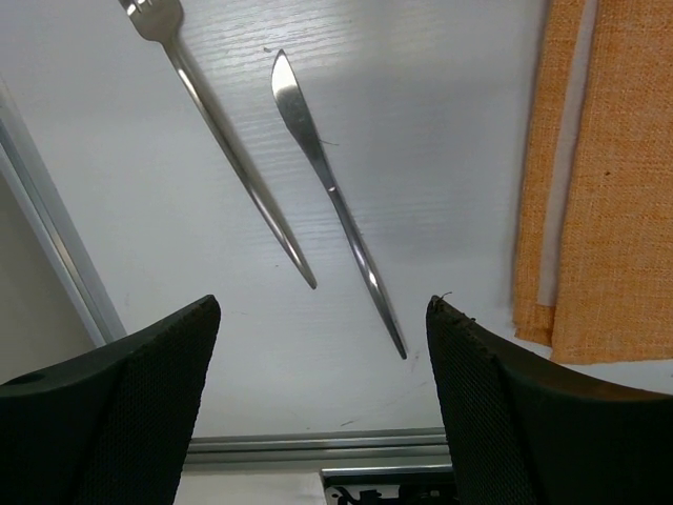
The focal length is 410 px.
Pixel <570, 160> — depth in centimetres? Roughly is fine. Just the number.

22

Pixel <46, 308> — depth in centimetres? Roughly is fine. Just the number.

30

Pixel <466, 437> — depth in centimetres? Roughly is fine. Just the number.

10

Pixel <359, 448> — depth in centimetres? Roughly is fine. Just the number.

36

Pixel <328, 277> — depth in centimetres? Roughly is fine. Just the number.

28

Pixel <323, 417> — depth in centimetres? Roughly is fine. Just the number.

34

